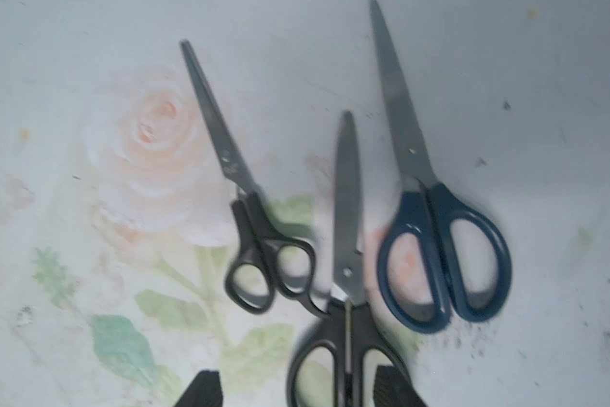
The approach depth from the fingertips to the black-handled scissors near x=263, y=242 is about 9.0cm.
The along-axis distance from the fingertips to the large scissors near x=430, y=208 works out to 9.1cm.
The lateral offset of the large scissors near x=430, y=208 from the gripper fingertips is 7.6cm right.
To bring the jaws onto the large scissors near x=430, y=208 vertically in the wrist view, the gripper should travel 0.3cm up.
The lateral move that lines the hand up with the black-handled scissors near x=263, y=242 is 1.4cm left.
